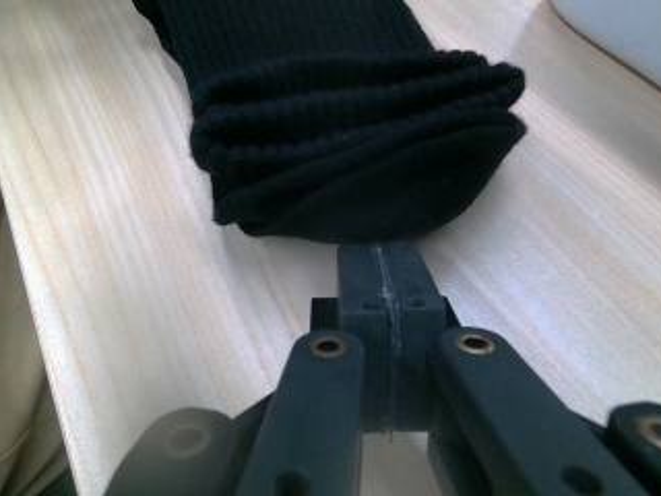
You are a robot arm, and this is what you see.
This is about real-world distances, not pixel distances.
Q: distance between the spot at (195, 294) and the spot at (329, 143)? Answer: 5.6 cm
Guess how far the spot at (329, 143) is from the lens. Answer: 9.6 cm
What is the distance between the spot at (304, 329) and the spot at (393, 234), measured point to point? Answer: 3.4 cm
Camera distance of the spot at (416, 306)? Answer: 7.5 cm
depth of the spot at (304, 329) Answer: 11.3 cm
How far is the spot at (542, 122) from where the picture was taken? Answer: 13.6 cm
